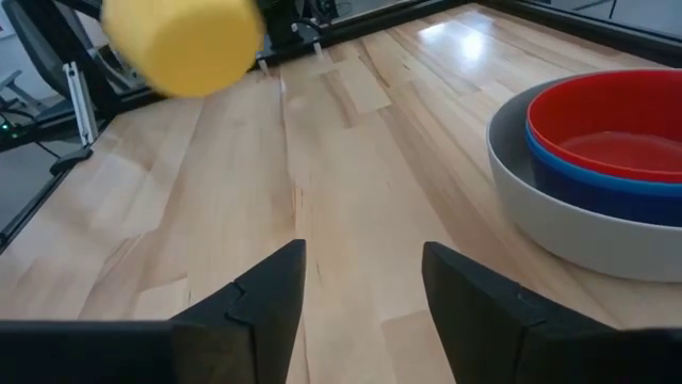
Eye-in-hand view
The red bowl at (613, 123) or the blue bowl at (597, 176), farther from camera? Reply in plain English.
The farther one is the red bowl.
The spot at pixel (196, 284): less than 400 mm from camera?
Yes.
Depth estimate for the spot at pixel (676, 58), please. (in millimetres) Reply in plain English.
About 329 mm from the camera.
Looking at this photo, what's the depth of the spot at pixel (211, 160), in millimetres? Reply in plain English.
I'd say 414 mm.
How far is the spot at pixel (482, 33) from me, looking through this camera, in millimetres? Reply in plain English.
Estimated at 507 mm.
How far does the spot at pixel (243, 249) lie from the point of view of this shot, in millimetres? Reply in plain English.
The depth is 283 mm.
